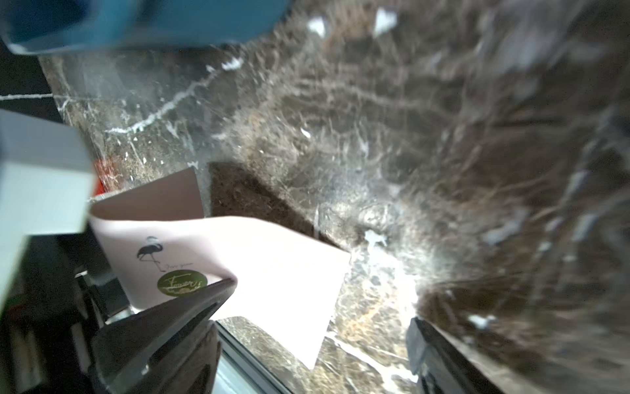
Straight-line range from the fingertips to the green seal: 10 centimeters.
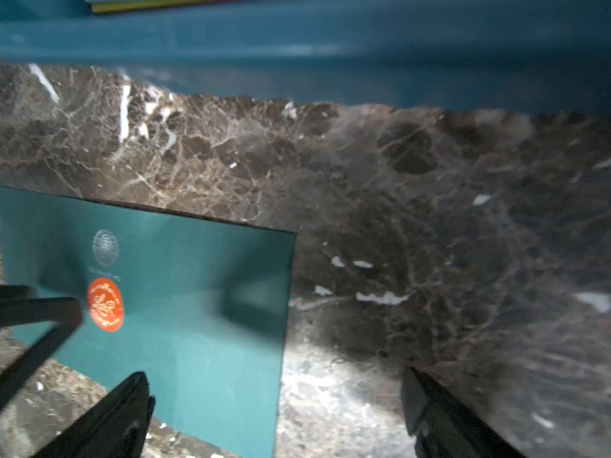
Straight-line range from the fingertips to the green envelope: 6 centimeters.
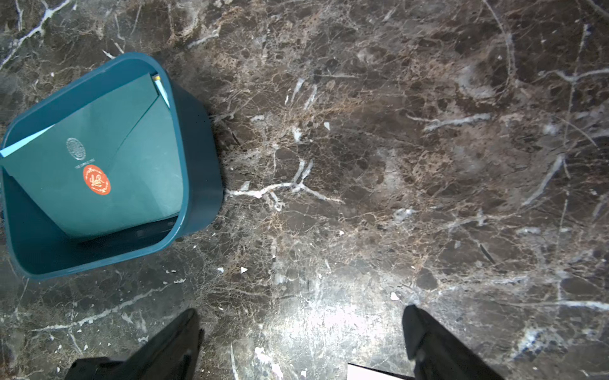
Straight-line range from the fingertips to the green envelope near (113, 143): 22 centimeters.
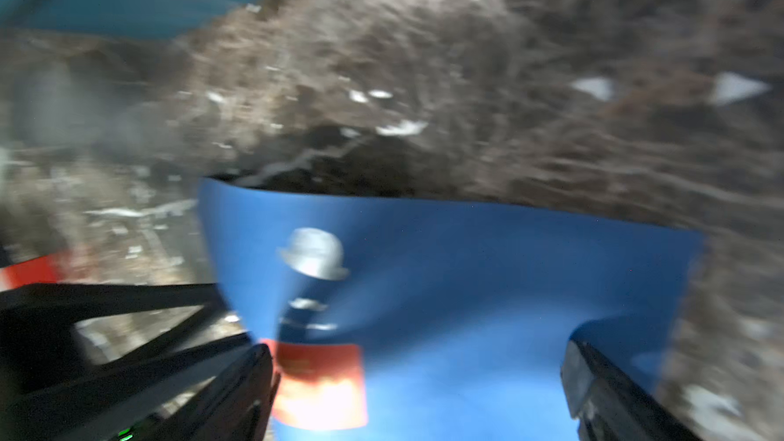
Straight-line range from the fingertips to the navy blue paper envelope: 2 centimeters.
